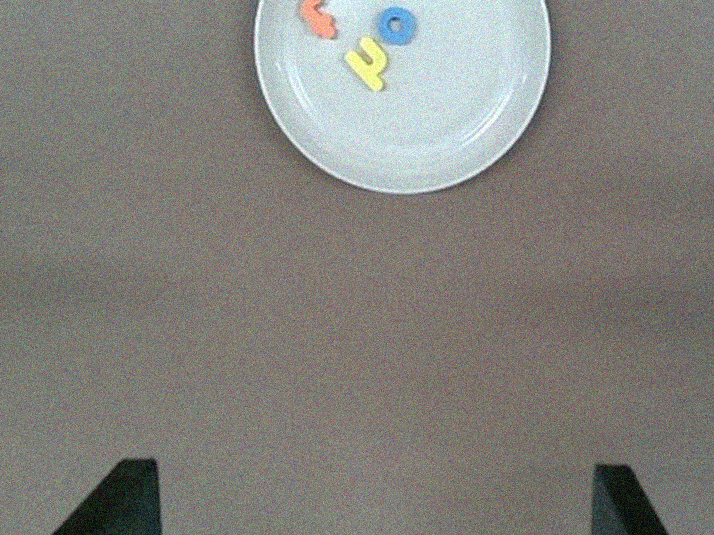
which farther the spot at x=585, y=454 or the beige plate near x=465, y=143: The spot at x=585, y=454
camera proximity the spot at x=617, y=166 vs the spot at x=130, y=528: The spot at x=130, y=528
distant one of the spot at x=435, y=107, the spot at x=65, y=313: The spot at x=65, y=313
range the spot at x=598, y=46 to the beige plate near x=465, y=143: 11.6 cm
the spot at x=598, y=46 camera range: 49.3 cm
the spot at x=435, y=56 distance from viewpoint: 50.2 cm
